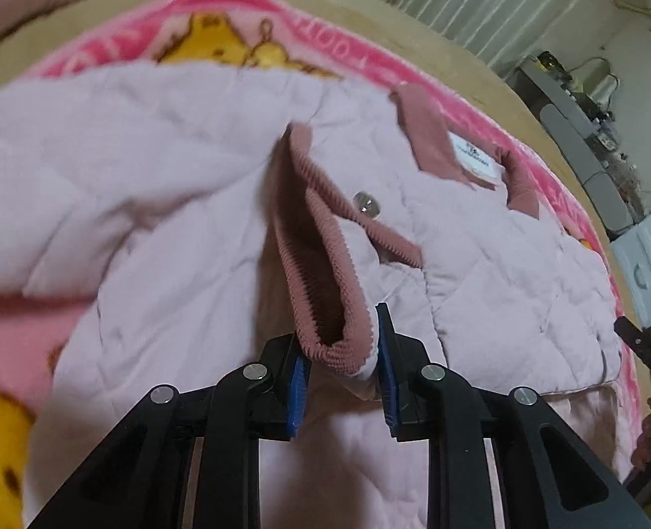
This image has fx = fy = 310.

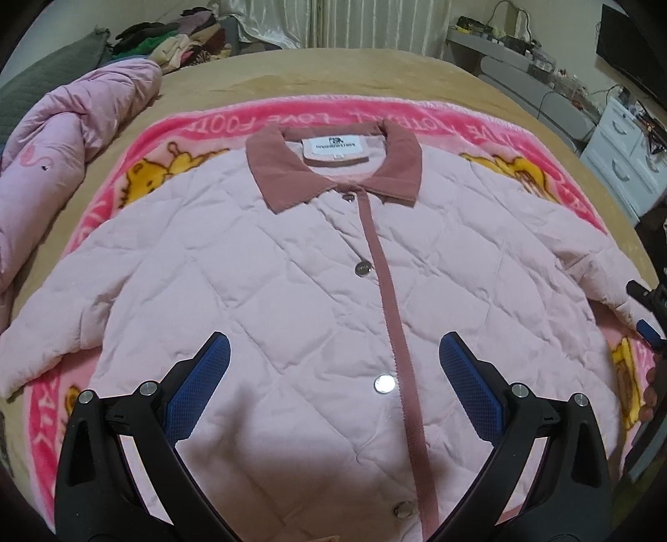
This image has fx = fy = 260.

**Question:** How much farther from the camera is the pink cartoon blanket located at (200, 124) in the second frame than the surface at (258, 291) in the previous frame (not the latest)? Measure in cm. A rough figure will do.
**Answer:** 26 centimeters

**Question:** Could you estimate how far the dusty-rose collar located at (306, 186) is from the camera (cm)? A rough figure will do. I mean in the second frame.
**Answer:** 27 centimeters

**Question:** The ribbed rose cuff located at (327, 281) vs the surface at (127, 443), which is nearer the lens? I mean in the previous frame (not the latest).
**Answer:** The surface at (127, 443)

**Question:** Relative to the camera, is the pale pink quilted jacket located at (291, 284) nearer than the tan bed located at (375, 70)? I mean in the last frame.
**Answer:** Yes

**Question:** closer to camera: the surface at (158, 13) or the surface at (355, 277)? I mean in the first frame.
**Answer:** The surface at (355, 277)

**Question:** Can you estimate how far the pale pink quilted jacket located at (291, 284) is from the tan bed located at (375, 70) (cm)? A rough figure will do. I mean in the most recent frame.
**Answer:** 88 centimeters

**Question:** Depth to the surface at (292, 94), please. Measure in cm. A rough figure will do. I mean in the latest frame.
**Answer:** 54 centimeters

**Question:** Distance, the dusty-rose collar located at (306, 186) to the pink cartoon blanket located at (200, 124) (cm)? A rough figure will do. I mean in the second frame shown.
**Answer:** 31 centimeters

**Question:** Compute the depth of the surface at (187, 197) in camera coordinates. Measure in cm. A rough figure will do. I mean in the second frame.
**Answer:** 27 centimeters

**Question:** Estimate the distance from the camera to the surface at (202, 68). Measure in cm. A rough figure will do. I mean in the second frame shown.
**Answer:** 89 centimeters

